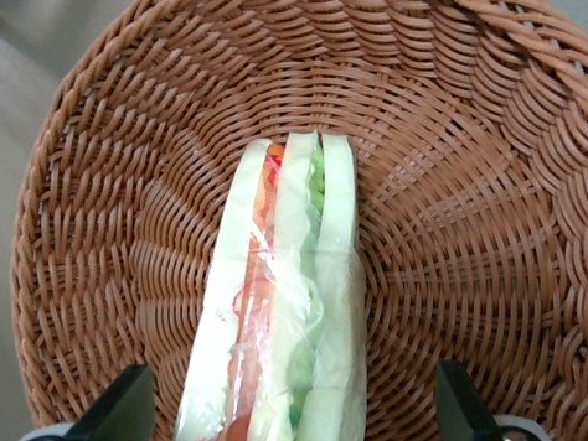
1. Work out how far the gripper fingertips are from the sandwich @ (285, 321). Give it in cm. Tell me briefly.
My estimate: 1.9 centimeters.
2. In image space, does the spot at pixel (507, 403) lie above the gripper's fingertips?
No.
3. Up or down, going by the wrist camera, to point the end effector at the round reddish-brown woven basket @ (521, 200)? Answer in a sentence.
That's a move up.
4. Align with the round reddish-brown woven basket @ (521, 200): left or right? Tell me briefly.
Right, judging by the image.
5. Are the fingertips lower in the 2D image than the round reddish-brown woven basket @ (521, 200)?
Yes.
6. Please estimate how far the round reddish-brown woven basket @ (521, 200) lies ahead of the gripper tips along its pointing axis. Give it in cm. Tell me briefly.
Looks like 4.5 centimeters.
